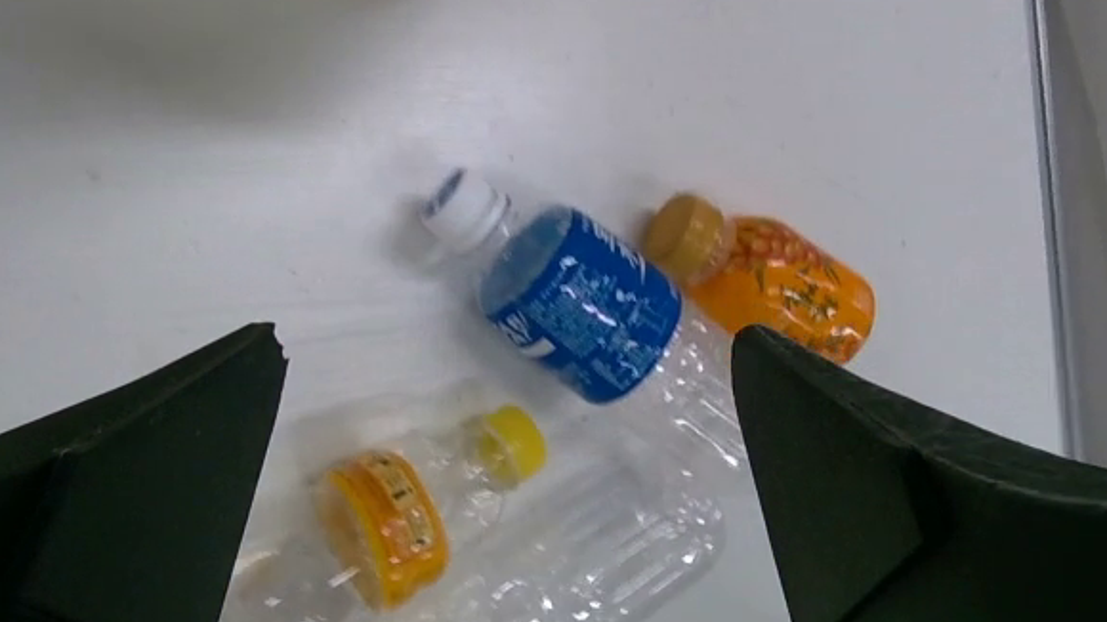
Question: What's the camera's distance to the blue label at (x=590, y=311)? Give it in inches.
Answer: The distance from the camera to the blue label at (x=590, y=311) is 11.8 in.

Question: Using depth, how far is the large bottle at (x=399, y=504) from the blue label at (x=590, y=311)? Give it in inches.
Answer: The 3D distance between the large bottle at (x=399, y=504) and the blue label at (x=590, y=311) comes to 4.0 in.

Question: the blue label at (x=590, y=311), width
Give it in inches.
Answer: The blue label at (x=590, y=311) is roughly 3.1 in across.

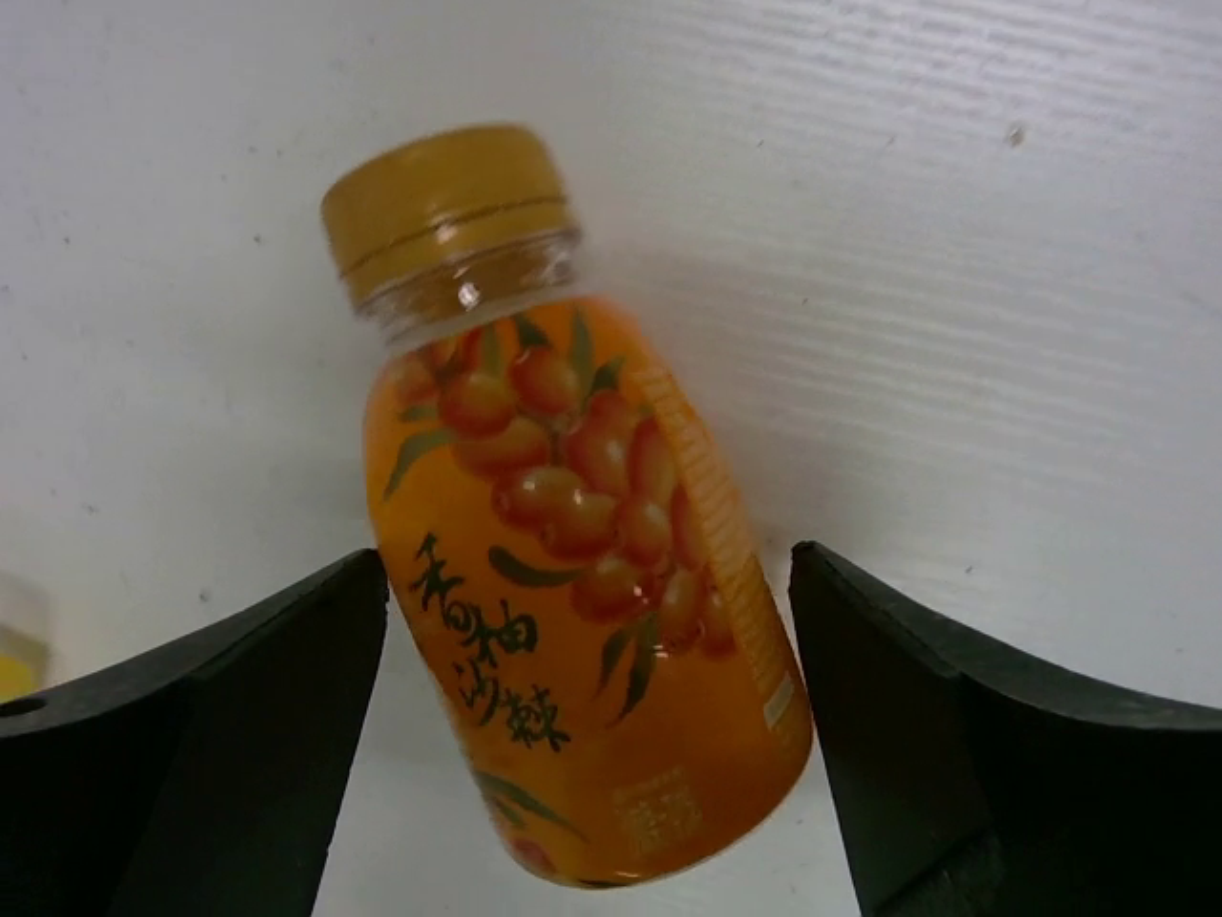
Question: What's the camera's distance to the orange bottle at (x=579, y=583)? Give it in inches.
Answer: The distance from the camera to the orange bottle at (x=579, y=583) is 4.0 in.

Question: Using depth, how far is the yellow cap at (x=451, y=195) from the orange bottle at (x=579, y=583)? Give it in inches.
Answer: The 3D distance between the yellow cap at (x=451, y=195) and the orange bottle at (x=579, y=583) comes to 2.4 in.

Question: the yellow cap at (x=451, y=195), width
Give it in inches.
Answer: The yellow cap at (x=451, y=195) is roughly 0.7 in across.

